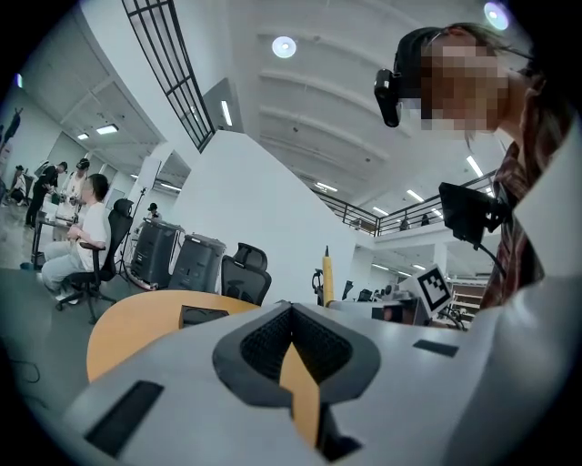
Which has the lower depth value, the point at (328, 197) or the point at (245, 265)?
The point at (245, 265)
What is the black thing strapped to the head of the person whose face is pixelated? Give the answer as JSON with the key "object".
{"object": "headset"}
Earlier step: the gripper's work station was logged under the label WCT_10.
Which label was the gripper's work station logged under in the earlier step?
Label WCT_10
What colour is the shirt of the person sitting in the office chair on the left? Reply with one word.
White
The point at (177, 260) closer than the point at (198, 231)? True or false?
True
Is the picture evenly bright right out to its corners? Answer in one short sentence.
No, the corners fade to black around the wide-angle view.
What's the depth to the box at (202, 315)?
1.5 ft
